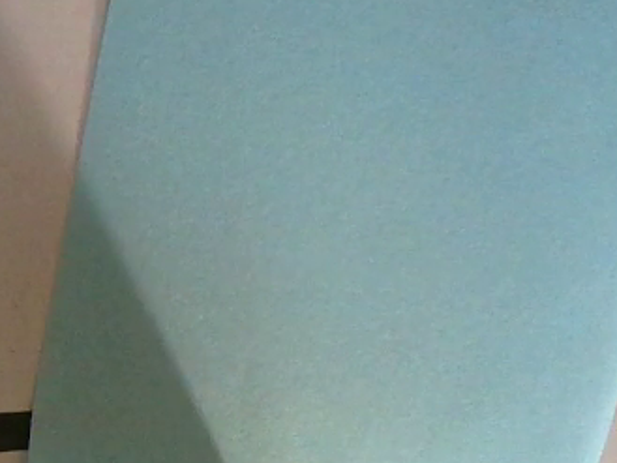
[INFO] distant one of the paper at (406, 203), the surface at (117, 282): the paper at (406, 203)
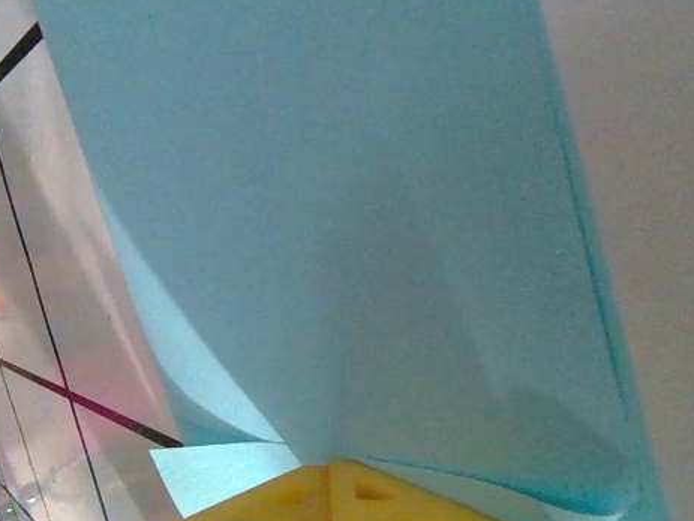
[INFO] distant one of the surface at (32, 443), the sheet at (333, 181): the surface at (32, 443)
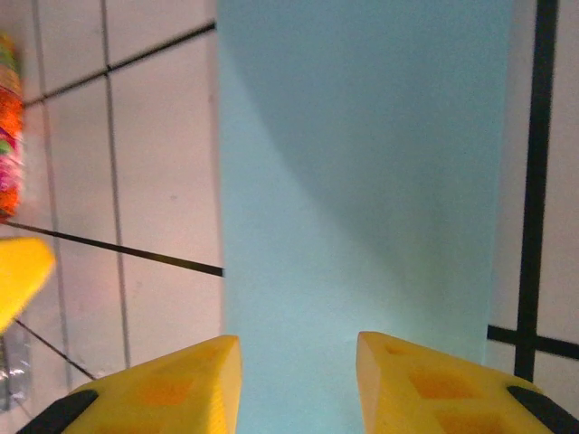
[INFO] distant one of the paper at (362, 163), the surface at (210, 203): the surface at (210, 203)
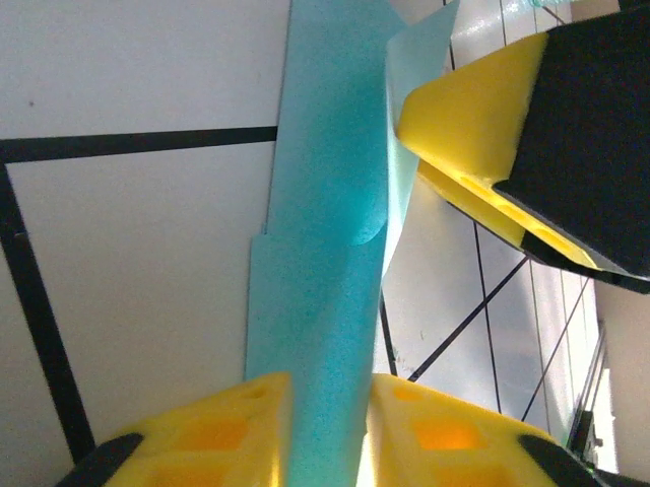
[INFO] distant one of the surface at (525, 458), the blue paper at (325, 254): the blue paper at (325, 254)
